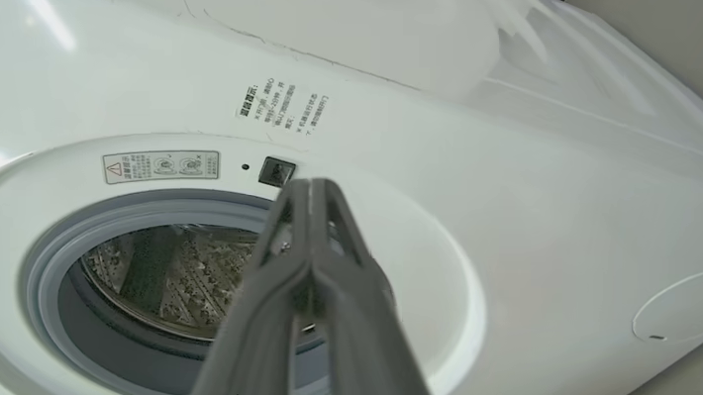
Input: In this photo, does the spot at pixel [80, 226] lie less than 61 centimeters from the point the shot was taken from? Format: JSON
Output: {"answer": true}
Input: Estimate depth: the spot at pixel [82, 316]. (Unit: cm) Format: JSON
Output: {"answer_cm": 49.2}
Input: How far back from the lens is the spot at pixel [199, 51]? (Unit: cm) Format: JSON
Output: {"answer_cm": 25.5}
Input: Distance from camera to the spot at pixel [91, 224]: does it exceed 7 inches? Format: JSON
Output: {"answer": true}
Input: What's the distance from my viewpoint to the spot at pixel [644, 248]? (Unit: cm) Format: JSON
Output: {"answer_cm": 40.2}
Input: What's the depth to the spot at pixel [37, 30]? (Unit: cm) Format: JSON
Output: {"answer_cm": 23.8}
